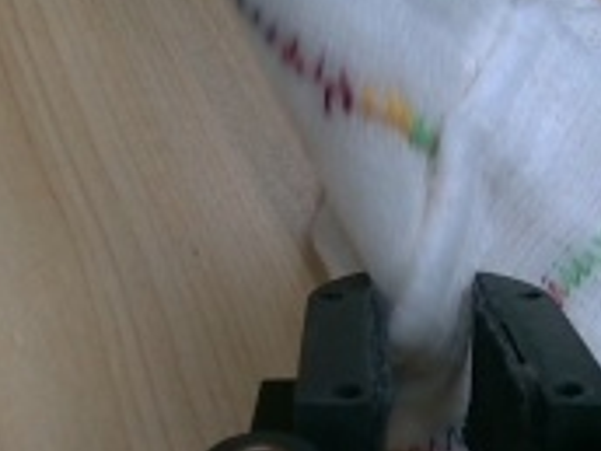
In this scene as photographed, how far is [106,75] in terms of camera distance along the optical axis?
15.0cm

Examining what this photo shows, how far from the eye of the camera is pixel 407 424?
93mm

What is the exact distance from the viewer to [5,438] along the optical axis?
113mm

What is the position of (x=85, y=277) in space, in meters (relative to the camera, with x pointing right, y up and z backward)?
(-0.035, -0.009, -0.128)

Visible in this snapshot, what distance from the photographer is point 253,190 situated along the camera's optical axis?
145 mm

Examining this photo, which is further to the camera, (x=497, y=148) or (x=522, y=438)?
(x=497, y=148)

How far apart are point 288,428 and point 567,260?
0.138 ft

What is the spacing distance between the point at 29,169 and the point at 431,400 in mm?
83

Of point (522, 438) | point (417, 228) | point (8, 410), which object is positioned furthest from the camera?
point (8, 410)

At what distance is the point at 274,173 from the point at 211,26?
37 mm

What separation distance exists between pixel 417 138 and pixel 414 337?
0.080ft

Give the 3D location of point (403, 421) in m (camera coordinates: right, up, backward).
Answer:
(0.013, -0.025, -0.093)

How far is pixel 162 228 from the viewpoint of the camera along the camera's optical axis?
0.448ft

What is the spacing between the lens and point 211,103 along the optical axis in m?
0.15

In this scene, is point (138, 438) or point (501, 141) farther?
point (138, 438)

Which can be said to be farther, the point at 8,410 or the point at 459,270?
the point at 8,410

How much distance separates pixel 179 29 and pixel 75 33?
0.066 feet

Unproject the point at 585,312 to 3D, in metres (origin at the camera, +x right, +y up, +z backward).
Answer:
(0.035, -0.011, -0.091)

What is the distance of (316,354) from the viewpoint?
77 mm

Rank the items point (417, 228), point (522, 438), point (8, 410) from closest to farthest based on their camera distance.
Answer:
point (522, 438), point (417, 228), point (8, 410)

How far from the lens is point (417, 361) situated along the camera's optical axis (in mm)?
92

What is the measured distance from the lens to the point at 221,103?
0.502 feet
